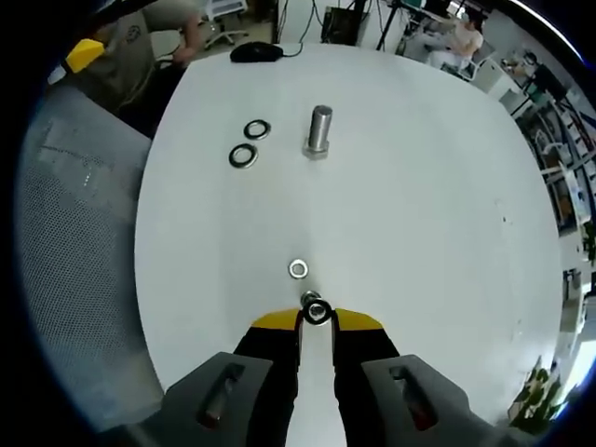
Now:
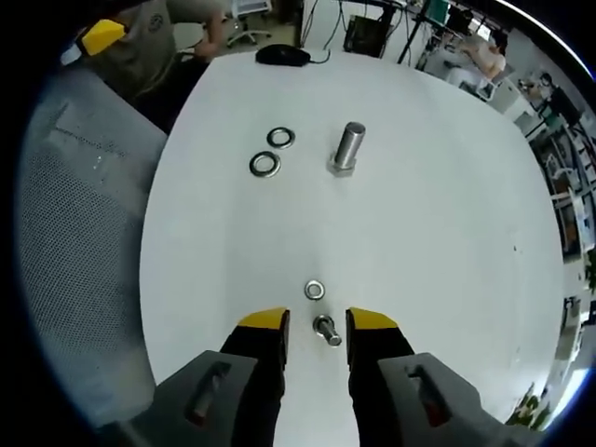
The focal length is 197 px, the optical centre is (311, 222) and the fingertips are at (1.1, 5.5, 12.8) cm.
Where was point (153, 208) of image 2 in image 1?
[143, 211]
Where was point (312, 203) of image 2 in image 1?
[290, 187]
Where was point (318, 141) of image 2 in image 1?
[293, 128]
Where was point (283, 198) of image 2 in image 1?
[262, 185]
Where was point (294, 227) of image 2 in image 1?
[275, 211]
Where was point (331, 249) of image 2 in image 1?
[312, 228]
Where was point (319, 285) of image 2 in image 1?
[303, 264]
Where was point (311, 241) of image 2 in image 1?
[291, 223]
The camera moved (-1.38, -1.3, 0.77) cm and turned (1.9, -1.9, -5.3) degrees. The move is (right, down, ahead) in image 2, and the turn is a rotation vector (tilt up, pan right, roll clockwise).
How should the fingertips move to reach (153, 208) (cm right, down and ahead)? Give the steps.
Same point in image 1: (143, 211)
Lens distortion: too large to triangulate
Depth ≈ 18.7 cm
Right of the camera ≈ -19.9 cm
Down from the camera ≈ -1.8 cm
From the fingertips = (right, down, depth) − fingertips = (-19.9, -1.8, 18.7) − (1.1, 5.5, 12.8) = (-21.0, -7.3, 5.9) cm
Would closing now pinch that exact spot? no
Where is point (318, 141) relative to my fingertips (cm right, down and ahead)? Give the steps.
Same point in image 1: (293, 128)
Lens distortion: too large to triangulate
Depth ≈ 23.1 cm
Right of the camera ≈ 0.9 cm
Down from the camera ≈ -10.2 cm
From the fingertips = (right, down, depth) − fingertips = (0.9, -10.2, 23.1) − (1.1, 5.5, 12.8) = (-0.2, -15.7, 10.3) cm
Would closing now pinch that exact spot? no
